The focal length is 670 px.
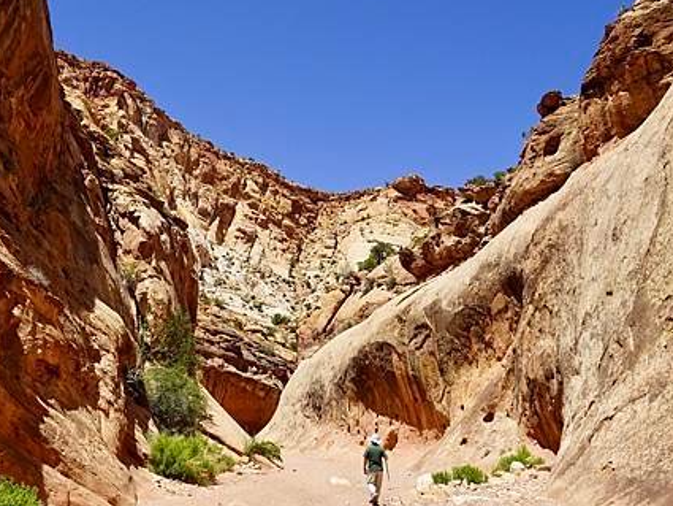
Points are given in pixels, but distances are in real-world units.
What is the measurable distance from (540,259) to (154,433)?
488 inches

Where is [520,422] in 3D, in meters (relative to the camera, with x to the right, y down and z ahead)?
(5.08, 4.69, 19.02)

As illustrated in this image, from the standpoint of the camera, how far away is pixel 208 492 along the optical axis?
15497 millimetres

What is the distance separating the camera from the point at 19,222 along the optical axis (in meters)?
14.7

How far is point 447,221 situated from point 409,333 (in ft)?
48.8

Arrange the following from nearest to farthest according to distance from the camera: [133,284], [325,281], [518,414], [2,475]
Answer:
[2,475] → [518,414] → [133,284] → [325,281]

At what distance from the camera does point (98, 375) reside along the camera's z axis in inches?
604

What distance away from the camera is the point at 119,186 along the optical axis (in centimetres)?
3317

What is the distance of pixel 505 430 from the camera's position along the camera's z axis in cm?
1963

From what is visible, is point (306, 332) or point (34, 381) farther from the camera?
point (306, 332)

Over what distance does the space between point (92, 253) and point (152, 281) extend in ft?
37.2

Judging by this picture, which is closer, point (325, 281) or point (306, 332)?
point (306, 332)

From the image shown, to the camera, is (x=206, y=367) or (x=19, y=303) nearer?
(x=19, y=303)

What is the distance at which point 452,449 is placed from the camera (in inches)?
883

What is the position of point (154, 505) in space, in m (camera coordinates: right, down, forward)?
(-3.51, 4.85, 12.91)

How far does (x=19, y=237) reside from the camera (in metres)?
14.2

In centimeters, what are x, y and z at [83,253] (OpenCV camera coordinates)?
(-716, 0, 1874)

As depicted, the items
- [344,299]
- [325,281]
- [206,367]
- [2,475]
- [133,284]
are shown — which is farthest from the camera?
[325,281]

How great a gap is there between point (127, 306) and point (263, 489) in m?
8.85

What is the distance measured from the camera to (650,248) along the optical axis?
1197cm

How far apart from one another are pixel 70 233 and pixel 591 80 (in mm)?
19958

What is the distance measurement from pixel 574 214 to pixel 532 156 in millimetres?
12628

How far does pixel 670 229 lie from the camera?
11.3 meters
